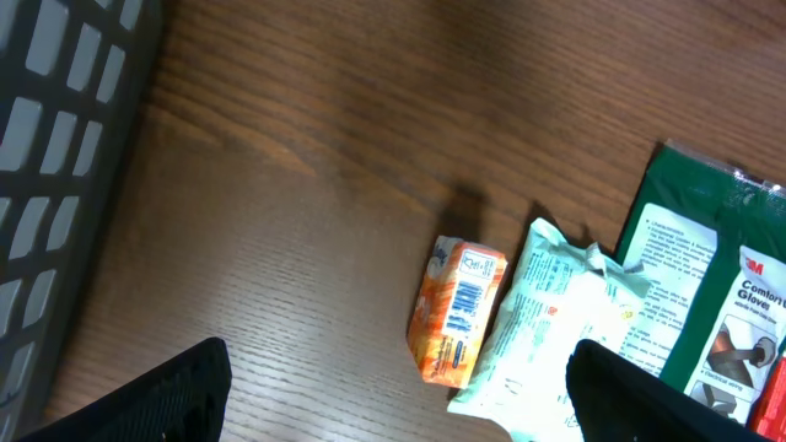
(1) Measure longest side of the small orange box. Give it in mm. A rough figure will do.
Solution: 75
(2) Estimate the distance from the camera to the small orange box. Give it in mm. A rough figure will do.
Solution: 203
